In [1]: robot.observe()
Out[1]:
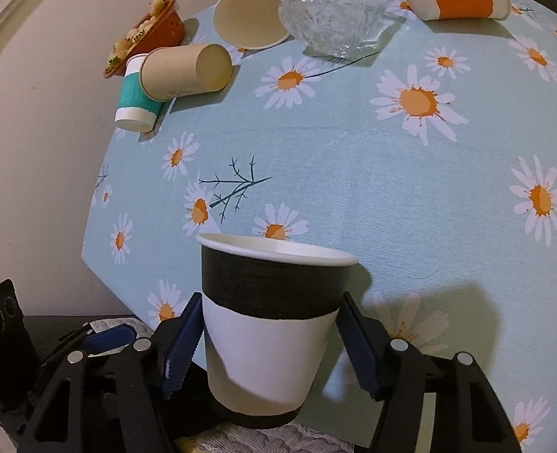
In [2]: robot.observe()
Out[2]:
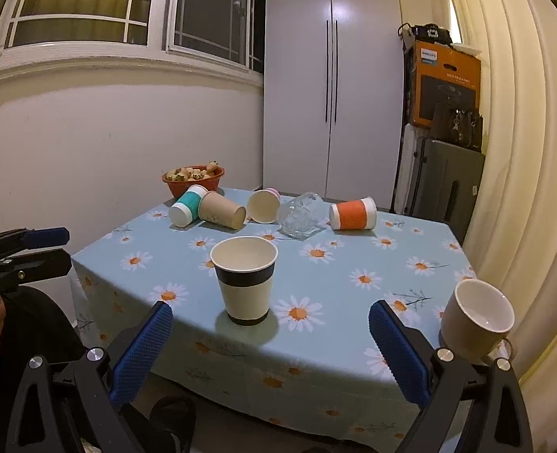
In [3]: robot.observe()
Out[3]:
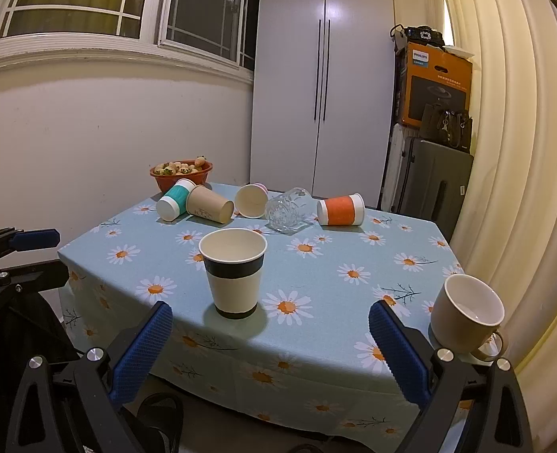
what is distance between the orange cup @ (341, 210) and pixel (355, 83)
~1.378 m
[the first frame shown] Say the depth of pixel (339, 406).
~0.117 m
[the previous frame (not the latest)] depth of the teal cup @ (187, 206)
~0.504 m
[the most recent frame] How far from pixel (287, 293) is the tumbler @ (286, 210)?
~0.194 m
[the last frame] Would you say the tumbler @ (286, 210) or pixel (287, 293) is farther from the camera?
the tumbler @ (286, 210)
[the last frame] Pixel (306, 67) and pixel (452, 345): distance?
~1.773 m
